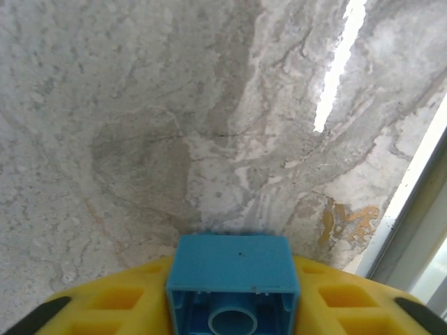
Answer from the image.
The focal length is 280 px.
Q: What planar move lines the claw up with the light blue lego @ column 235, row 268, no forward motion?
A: 0.1 centimeters to the right; 1.8 centimeters up
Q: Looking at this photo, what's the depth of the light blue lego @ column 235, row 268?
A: 7.0 centimeters
